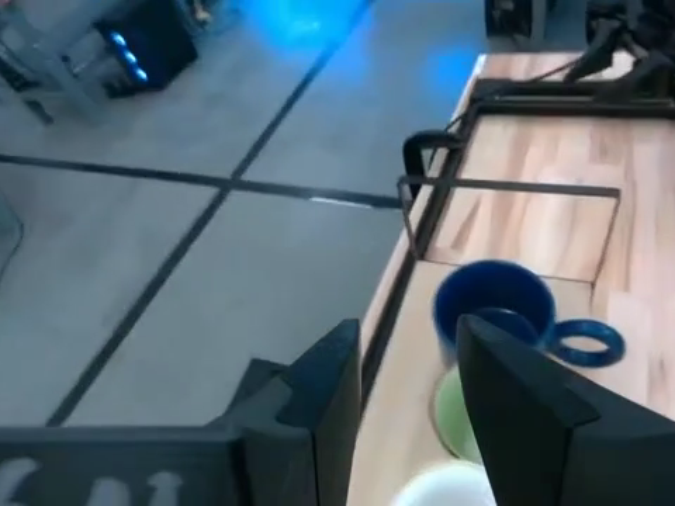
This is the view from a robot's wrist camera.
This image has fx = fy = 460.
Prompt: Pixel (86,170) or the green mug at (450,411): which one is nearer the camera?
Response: the green mug at (450,411)

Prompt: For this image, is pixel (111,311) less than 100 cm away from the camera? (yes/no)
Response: no

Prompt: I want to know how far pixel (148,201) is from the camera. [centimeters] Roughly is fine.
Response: 250 cm

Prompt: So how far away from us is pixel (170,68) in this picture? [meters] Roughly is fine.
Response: 3.35 m

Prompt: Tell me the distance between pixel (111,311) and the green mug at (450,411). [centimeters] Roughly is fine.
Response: 201 cm

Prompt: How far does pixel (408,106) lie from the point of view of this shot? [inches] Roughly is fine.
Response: 95 in

